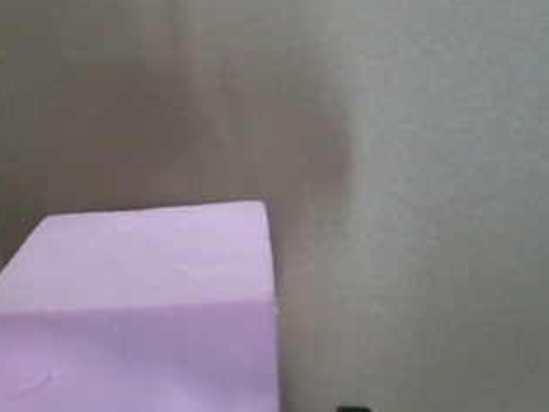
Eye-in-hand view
Check whether the distance from the camera to point (97,181) exceeds 0.3 metres. No.
How far back from the lens is point (37,335)? (in m) 0.132
Tell me the distance from the camera to point (349,106). (in m) 0.181
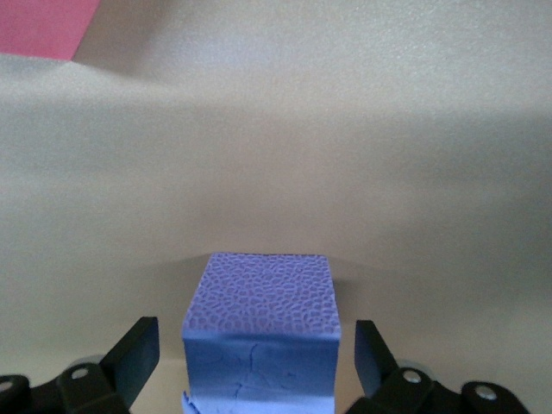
Check whether the distance from the camera to point (228,193) exceeds 0.3 metres. No.
How far back from the lens is point (46,257)? (in m) 0.176
Tell me the distance from the camera to point (210,210). (in m) 0.164
